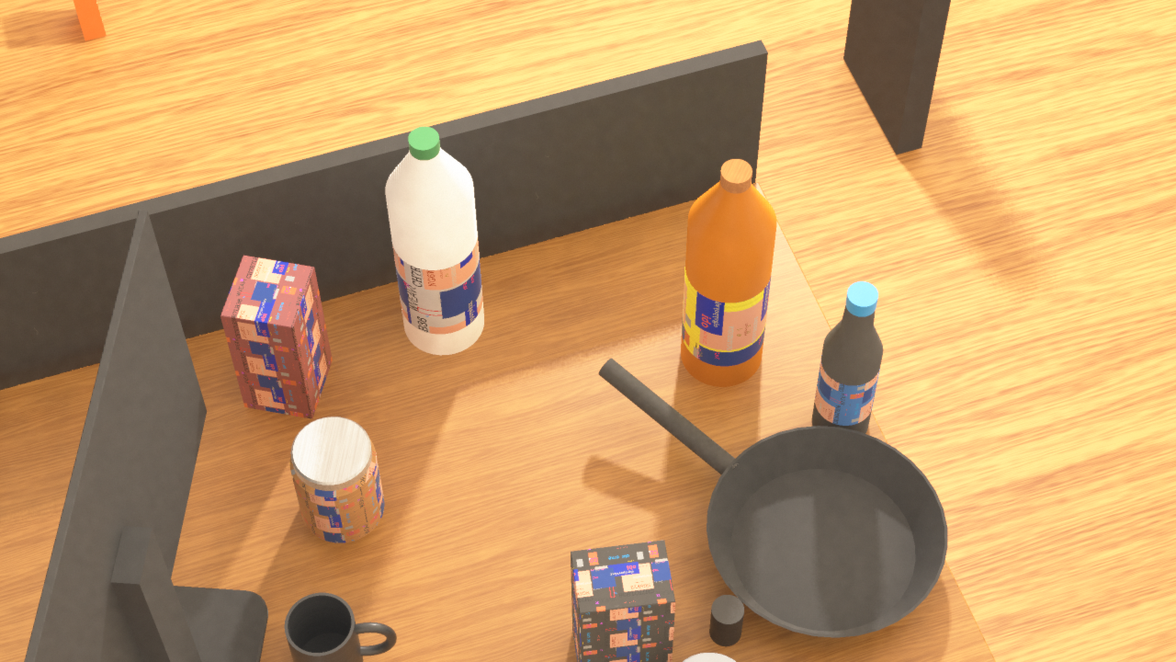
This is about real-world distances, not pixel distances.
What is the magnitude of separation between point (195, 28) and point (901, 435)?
1465 mm

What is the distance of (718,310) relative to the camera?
2.084 meters

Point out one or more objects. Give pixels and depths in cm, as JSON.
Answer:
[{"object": "jar", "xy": [336, 480], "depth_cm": 200.0}, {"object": "bottle", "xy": [727, 279], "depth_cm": 203.9}]

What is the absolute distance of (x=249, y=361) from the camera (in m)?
2.109

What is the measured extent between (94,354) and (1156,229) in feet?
6.201

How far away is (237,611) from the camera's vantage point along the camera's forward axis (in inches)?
80.34

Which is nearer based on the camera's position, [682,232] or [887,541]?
[887,541]

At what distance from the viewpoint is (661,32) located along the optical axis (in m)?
3.670

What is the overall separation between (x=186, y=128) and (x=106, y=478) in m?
1.903

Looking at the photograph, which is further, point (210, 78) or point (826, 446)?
point (210, 78)

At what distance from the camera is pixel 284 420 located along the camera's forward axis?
2.179 m

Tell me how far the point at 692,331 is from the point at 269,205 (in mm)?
461

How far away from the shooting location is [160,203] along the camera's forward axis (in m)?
2.114

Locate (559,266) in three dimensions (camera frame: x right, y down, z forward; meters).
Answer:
(-0.032, -0.072, 2.292)

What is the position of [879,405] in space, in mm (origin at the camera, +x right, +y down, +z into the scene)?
(456, 116, 3221)

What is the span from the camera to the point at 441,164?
2013 millimetres

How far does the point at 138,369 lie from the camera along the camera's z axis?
1811mm

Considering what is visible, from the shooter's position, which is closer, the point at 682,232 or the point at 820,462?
the point at 820,462
